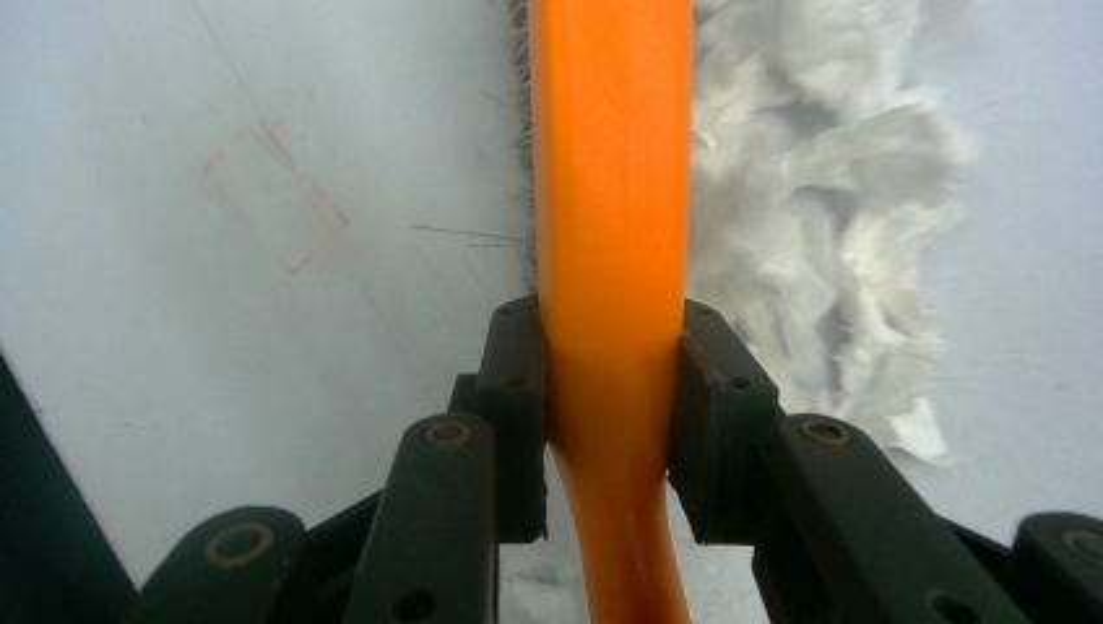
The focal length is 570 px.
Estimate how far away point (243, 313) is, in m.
0.172
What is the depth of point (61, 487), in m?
0.174
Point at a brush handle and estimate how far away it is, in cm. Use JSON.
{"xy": [610, 45], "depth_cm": 7.7}
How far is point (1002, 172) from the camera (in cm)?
15.8
